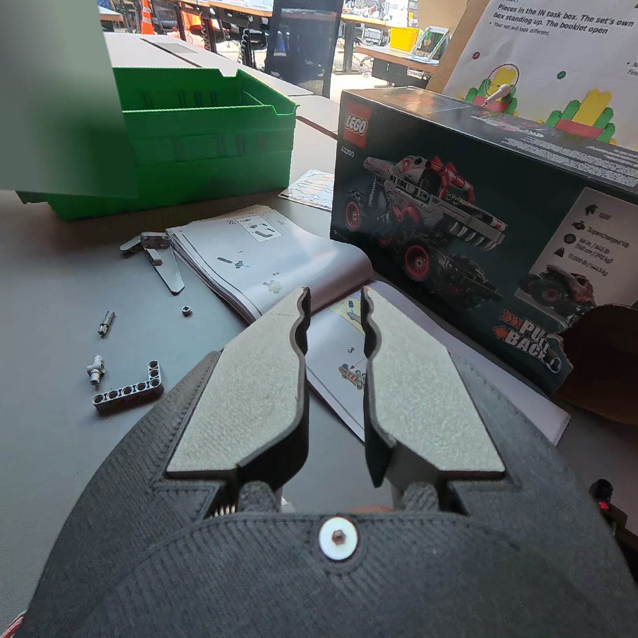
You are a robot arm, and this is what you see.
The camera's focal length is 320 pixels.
<question>the open instruction booklet near <261, 253> vs pixel <362, 108>, which is further away
A. the open instruction booklet near <261, 253> B. pixel <362, 108></question>
<answer>A</answer>
<question>pixel <197, 38> vs pixel <517, 129>, which is further away
A. pixel <517, 129> B. pixel <197, 38></question>
<answer>B</answer>
<question>pixel <317, 427> vs pixel <74, 323>, which is further away
A. pixel <74, 323> B. pixel <317, 427></question>
<answer>A</answer>
<question>pixel <40, 328> vs the grey L-shaped beam near <130, 386>, which is further away
A. the grey L-shaped beam near <130, 386> B. pixel <40, 328></question>
<answer>B</answer>
